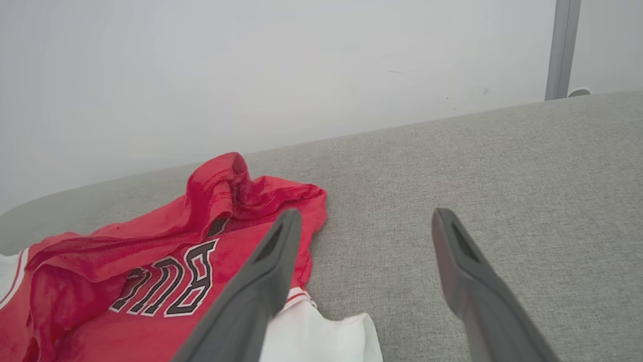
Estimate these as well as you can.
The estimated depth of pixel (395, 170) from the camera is 34 cm.
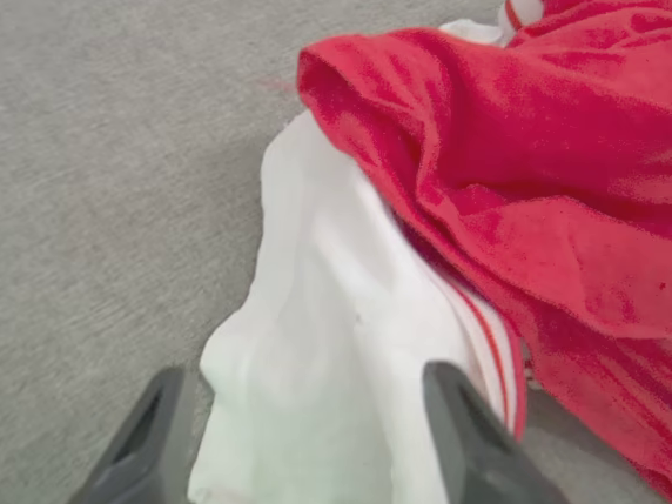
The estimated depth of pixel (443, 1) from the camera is 29 cm.
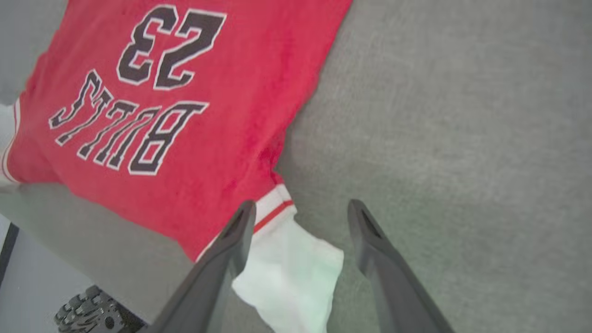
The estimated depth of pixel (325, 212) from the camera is 16 cm.
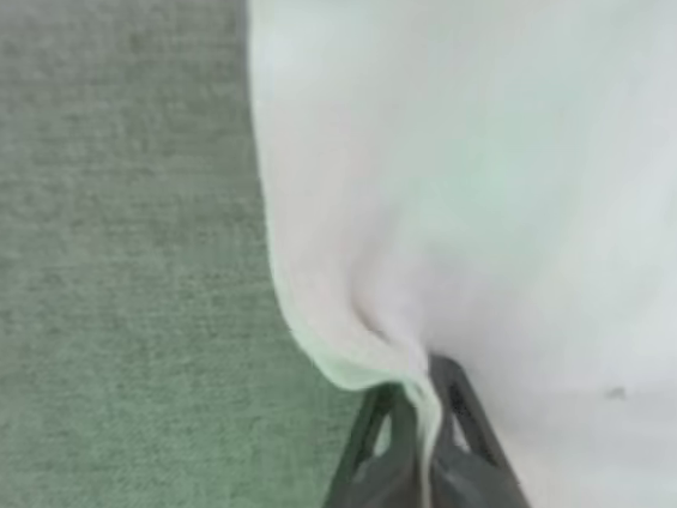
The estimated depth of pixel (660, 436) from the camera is 9 cm.
